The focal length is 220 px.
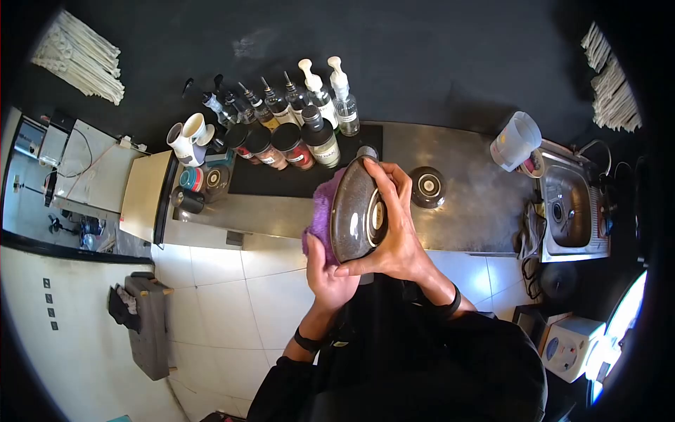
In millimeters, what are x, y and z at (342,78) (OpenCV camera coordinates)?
(45, -344, 484)

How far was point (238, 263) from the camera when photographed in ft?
5.388

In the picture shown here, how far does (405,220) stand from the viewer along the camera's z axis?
9.58 inches

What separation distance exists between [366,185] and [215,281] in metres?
1.851

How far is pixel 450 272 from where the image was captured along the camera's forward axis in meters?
1.184

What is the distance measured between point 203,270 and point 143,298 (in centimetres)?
75.9

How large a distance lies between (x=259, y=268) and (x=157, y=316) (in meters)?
1.322

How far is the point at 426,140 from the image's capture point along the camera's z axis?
2.307ft

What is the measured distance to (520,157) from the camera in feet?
1.535

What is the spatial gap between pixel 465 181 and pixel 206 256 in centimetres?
198.7

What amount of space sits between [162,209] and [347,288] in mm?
1066

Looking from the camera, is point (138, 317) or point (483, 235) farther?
point (138, 317)

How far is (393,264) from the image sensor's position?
241 mm

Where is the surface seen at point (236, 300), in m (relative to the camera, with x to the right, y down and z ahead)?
(-0.721, 0.727, 1.555)

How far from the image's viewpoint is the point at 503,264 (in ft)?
3.828

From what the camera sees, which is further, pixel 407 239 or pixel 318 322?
pixel 318 322

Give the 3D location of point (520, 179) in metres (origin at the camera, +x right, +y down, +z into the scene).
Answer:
(0.795, -0.129, 0.600)

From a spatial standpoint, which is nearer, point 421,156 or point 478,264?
point 421,156

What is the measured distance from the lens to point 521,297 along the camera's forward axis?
1.119 m

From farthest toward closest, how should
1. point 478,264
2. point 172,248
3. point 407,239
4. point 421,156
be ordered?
point 172,248, point 478,264, point 421,156, point 407,239

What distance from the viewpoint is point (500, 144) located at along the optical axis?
55.3 cm

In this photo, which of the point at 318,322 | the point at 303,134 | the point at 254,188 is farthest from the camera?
the point at 254,188

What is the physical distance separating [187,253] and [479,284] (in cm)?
252.7
